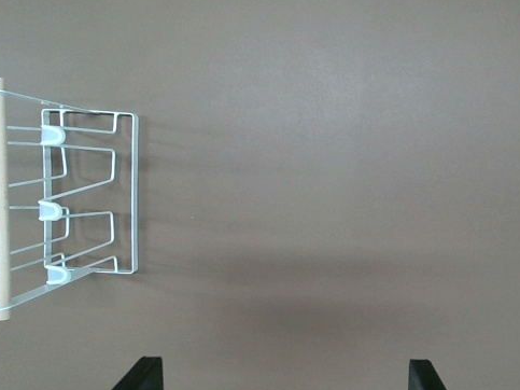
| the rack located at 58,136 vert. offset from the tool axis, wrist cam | Up: 11.3cm |
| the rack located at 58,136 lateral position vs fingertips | Left: 25.6cm |
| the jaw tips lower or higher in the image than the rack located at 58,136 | Lower |
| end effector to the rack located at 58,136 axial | 27.6cm |
